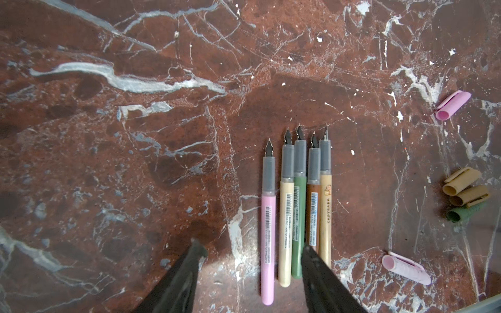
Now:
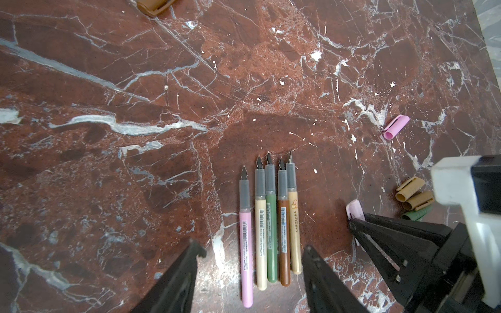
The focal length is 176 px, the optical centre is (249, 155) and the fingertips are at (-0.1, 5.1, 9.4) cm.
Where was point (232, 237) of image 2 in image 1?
[252, 223]
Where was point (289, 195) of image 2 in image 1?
[322, 179]
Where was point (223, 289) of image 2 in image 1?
[239, 282]
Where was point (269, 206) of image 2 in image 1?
[298, 191]
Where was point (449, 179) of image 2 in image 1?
out of view
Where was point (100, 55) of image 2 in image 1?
out of view
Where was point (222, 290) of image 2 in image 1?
[238, 282]
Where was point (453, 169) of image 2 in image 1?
out of view
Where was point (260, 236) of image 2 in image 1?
[285, 225]
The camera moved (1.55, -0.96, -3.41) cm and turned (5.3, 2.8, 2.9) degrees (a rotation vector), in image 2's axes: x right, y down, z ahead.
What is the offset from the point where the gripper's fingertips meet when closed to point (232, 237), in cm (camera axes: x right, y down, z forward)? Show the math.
Same point in image 1: (252, 223)
Lens distortion: small
Corrected for the turn = (252, 223) rotated by (-5.3, -2.8, -2.9) degrees = (247, 242)
Shift in x = 247 - 232 = 15 px
Pixels from centre = 247 - 249 = -2 px
Depth = (focal length * move right - pixels from centre * move ahead) / shift = (176 * 1.55 - (-2) * (-3.41)) / 15 = (272.8 - 6.82) / 15 = 265.98 / 15 = 17.7 cm
Right of the camera ~ -1.7 cm
Down from the camera ~ 7.7 cm
Offset = (right, down, depth) - fingertips = (-1.7, 7.7, 17.7) - (-0.1, 5.1, 9.4) = (-1.6, 2.6, 8.3) cm
If I closed now, would that point be between the fingertips? no
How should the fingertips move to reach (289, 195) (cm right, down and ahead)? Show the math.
Same point in image 1: (322, 179)
Lens distortion: small
Corrected for the turn = (322, 179) rotated by (-5.3, -2.8, -2.9) degrees = (315, 192)
Shift in x = 315 - 289 = 26 px
Pixels from centre = 315 - 249 = 66 px
Depth = (focal length * move right - pixels from centre * move ahead) / shift = (176 * 1.55 - 66 * (-3.41)) / 26 = (272.8 - (-225.06)) / 26 = 497.86 / 26 = 19.1 cm
Right of the camera ~ 4.4 cm
Down from the camera ~ 4.1 cm
Offset = (right, down, depth) - fingertips = (4.4, 4.1, 19.1) - (-0.1, 5.1, 9.4) = (4.5, -1.0, 9.7) cm
If I closed now, would that point be between the fingertips? no
